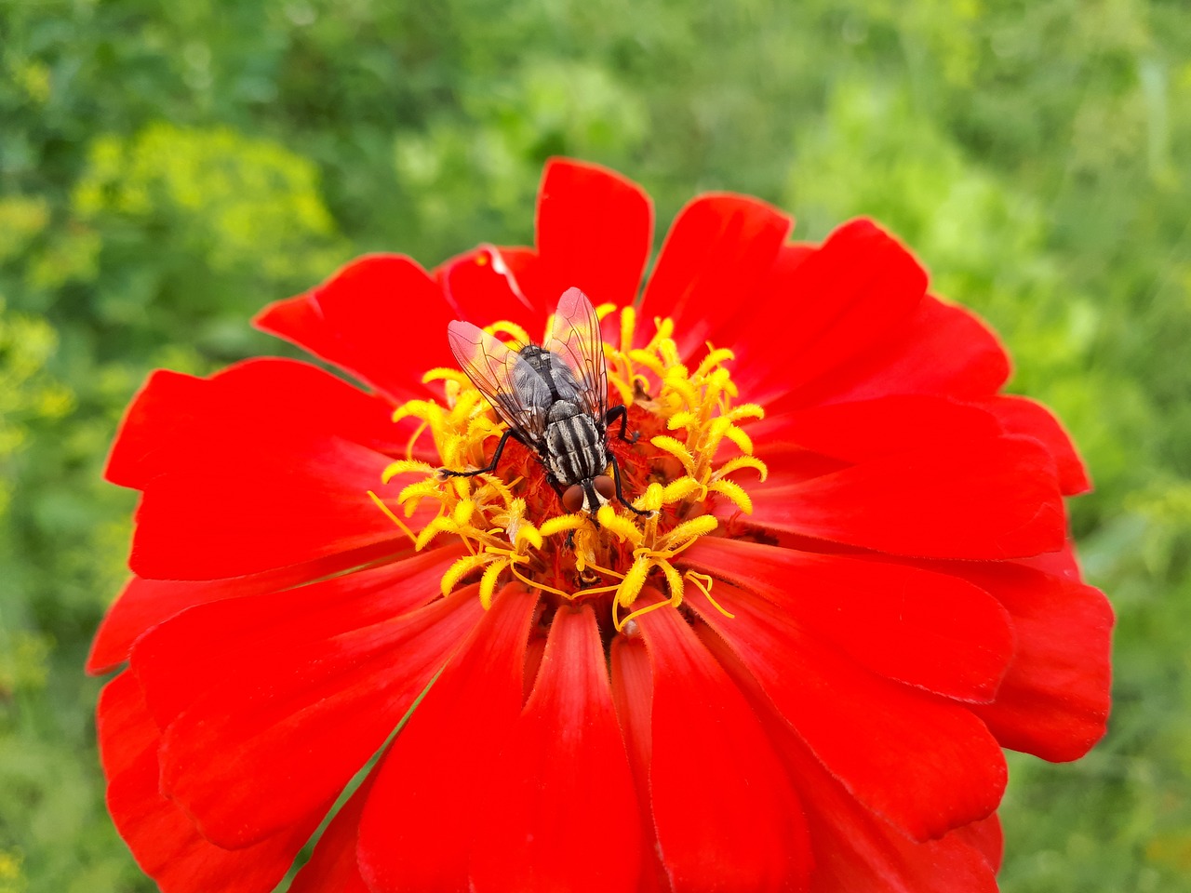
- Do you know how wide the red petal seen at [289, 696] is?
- Looks like 10 mm.
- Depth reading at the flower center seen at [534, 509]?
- Approximately 62 mm.
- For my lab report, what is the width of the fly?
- The fly: about 11 mm.
